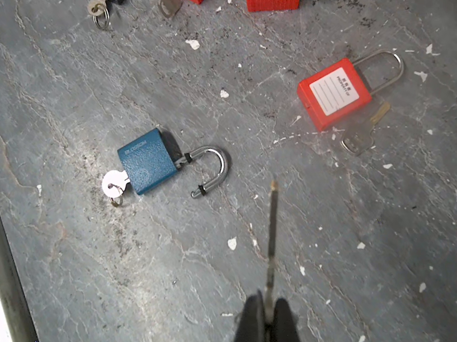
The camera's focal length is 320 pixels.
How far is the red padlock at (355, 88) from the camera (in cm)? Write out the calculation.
True size ≈ 3.8 cm
Edge pixels: (340, 61), (365, 105)
Apparent size = √((365 − 340)² + (105 − 61)²) = 51 px
Distance = focal length × true size / apparent size = 320 × 3.8 / 51 = 23.8 cm
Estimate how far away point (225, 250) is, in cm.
24.3
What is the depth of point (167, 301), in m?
0.235
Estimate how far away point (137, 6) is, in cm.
29.2
